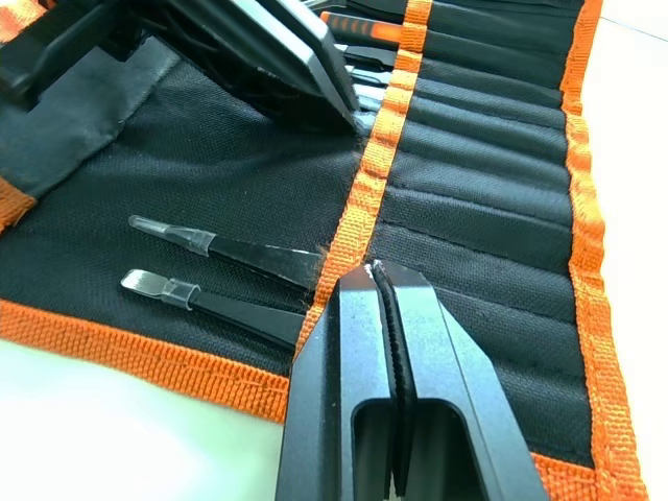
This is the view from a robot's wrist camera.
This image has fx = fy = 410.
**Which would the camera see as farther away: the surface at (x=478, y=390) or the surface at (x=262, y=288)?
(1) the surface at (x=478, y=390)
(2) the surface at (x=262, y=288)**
2

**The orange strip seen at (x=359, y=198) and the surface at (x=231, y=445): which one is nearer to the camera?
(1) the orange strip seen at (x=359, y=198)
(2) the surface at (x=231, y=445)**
2

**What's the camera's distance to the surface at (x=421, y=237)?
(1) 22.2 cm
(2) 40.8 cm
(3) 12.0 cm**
3

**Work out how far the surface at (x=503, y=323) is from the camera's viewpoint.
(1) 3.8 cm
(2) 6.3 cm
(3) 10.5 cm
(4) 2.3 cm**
3

